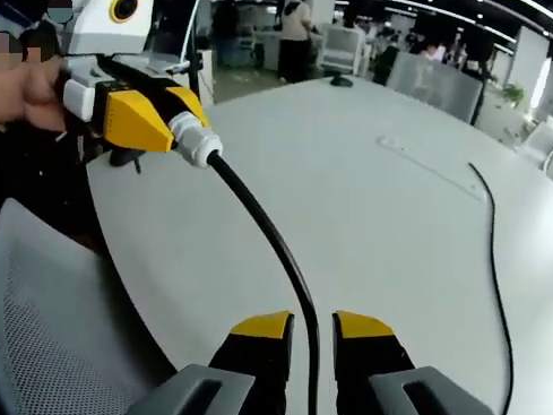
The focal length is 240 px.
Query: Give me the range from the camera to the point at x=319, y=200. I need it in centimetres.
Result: 37.0 cm.
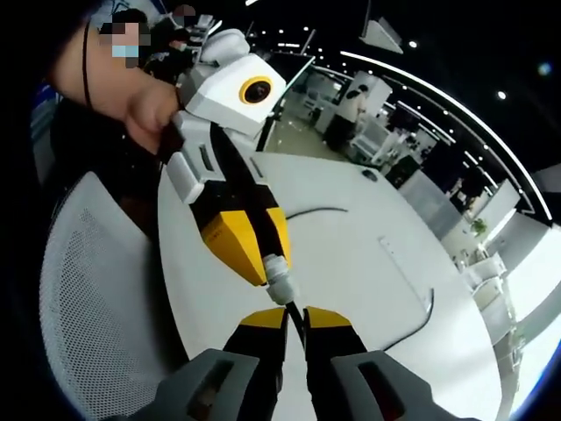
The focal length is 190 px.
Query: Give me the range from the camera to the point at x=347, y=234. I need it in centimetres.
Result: 50.6 cm.
